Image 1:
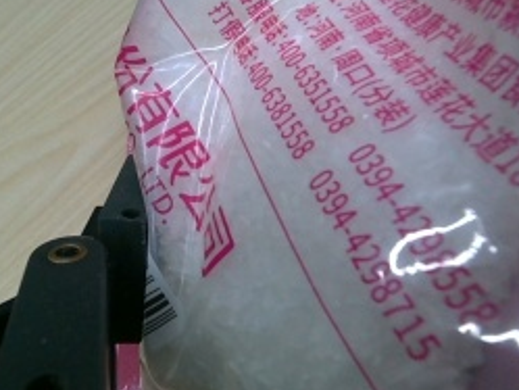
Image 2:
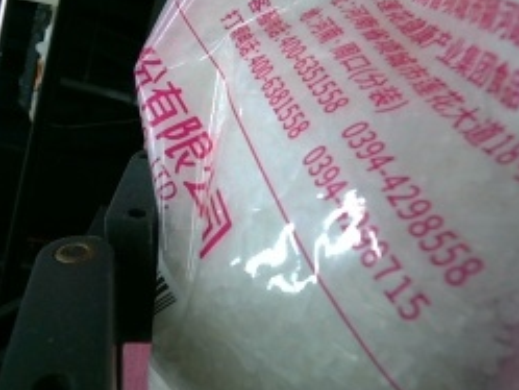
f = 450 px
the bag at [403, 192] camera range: 2.7 inches
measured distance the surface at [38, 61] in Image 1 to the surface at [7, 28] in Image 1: 1.9 inches
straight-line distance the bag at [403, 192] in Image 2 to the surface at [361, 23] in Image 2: 1.5 inches
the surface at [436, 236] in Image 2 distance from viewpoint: 2.6 inches
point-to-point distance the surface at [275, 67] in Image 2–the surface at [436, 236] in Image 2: 1.7 inches
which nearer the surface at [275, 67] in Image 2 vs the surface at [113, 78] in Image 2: the surface at [275, 67] in Image 2
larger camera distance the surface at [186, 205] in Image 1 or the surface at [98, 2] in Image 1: the surface at [98, 2] in Image 1
